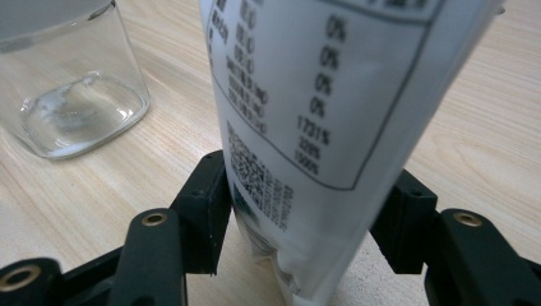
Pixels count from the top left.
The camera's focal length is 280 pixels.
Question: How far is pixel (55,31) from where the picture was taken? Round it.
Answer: Approx. 5 inches.

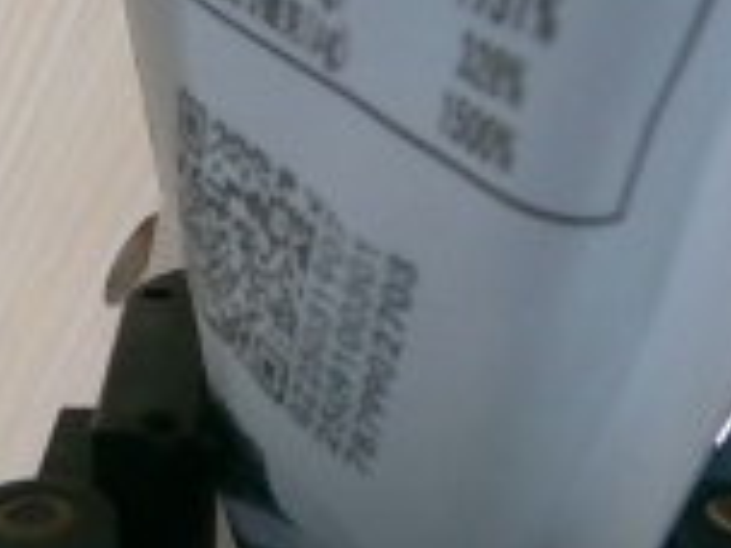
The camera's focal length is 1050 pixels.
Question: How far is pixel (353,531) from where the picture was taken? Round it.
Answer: Approx. 3 inches.

